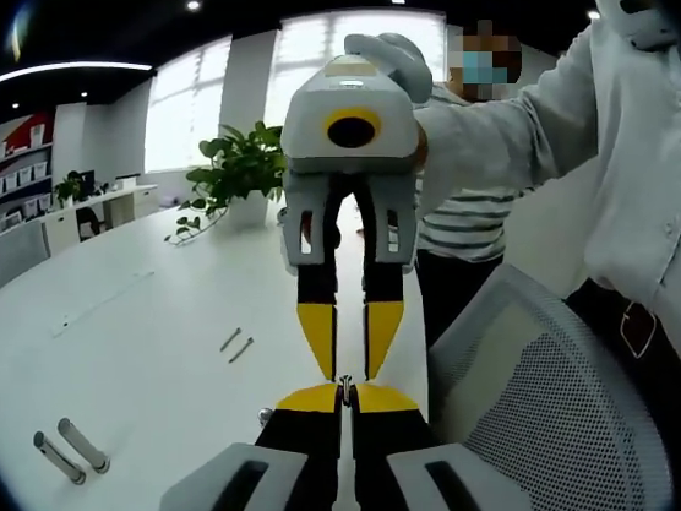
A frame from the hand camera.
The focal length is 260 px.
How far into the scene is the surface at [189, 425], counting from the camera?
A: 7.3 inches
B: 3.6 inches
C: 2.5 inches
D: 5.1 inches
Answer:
A: 7.3 inches
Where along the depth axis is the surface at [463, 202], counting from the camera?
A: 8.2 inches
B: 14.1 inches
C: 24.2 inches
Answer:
C: 24.2 inches
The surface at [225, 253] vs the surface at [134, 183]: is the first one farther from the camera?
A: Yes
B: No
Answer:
B: No
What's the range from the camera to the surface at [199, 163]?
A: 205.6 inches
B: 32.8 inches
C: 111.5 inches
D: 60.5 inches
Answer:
C: 111.5 inches
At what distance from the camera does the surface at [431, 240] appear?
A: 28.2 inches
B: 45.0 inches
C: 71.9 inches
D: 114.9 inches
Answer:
A: 28.2 inches
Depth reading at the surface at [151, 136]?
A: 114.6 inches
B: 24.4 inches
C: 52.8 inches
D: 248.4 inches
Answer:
A: 114.6 inches
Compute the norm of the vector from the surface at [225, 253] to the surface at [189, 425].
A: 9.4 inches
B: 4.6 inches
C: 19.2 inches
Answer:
C: 19.2 inches
